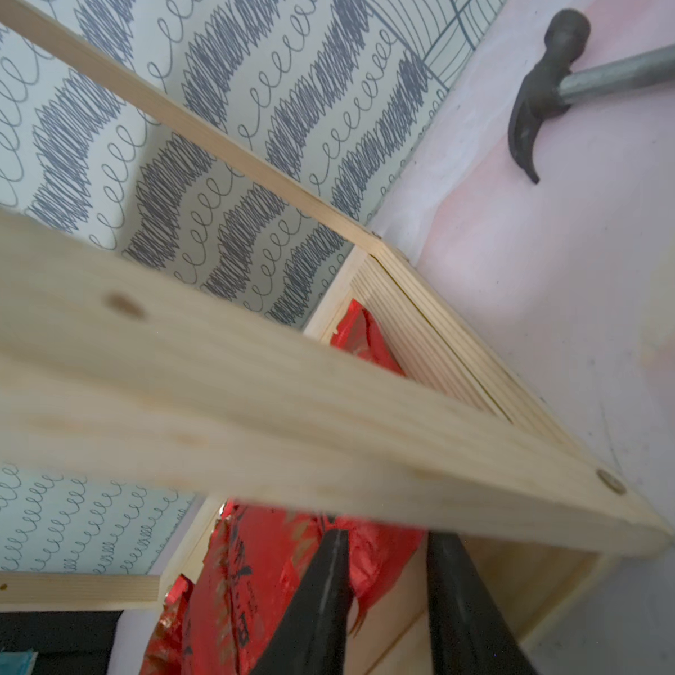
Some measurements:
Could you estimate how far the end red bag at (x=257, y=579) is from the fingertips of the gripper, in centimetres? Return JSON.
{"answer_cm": 6.5}

